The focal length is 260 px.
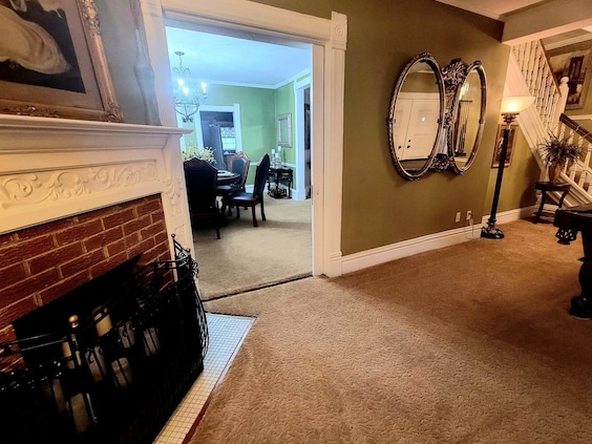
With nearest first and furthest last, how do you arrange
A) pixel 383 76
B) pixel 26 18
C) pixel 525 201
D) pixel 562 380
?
pixel 26 18 → pixel 562 380 → pixel 383 76 → pixel 525 201

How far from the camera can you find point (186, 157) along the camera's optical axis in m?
4.51

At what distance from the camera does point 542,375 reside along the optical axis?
4.66ft

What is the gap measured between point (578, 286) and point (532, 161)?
2.66 meters

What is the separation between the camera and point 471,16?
8.27 feet

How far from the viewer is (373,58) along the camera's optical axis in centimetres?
221

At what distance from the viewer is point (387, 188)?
2630mm

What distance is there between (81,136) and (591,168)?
624 cm

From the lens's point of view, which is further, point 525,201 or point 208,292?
point 525,201

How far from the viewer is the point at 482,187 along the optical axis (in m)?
3.24

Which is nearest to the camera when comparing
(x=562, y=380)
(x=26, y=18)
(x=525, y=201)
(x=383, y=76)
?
(x=26, y=18)

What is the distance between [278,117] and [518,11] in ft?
16.5

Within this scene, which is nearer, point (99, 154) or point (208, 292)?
point (99, 154)

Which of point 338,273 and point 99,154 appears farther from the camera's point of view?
point 338,273

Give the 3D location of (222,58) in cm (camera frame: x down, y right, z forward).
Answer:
(-275, -122, 443)

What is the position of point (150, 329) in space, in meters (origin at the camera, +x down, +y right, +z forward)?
(0.53, -0.71, 1.37)

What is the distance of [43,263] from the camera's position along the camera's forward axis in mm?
1070

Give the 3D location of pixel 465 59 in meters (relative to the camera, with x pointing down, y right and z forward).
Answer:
(-1.71, 1.78, 2.62)

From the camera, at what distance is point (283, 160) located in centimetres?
682

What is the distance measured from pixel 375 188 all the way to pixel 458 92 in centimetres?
137

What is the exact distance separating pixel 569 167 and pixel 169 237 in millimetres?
5433

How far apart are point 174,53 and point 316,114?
3.24m

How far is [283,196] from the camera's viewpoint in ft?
20.4
